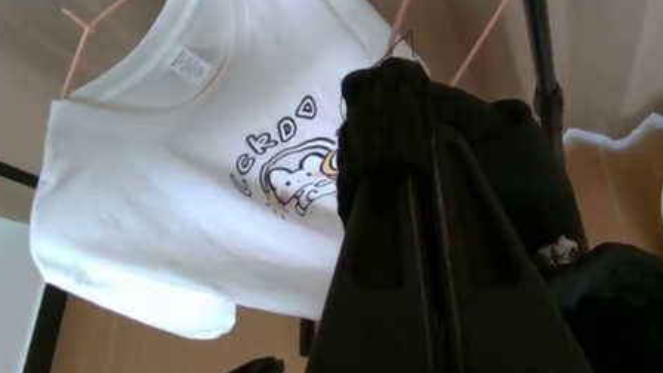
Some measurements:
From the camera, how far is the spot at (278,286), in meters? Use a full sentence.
Along the camera's viewing axis, the spot at (278,286) is 0.728 meters out.
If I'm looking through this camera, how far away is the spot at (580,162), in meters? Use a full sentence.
The estimated depth of the spot at (580,162) from the camera is 1.267 meters.
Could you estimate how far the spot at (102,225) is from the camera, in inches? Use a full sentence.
The spot at (102,225) appears at a camera distance of 20.0 inches.
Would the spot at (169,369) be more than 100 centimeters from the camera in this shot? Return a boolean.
true
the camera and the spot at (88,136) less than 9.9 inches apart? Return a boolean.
false
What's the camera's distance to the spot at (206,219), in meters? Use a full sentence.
The spot at (206,219) lies at roughly 0.602 meters from the camera.
